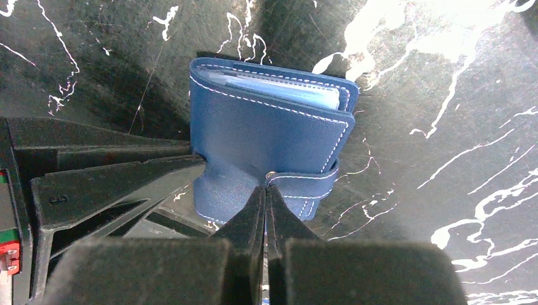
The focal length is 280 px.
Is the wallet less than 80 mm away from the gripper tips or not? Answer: yes
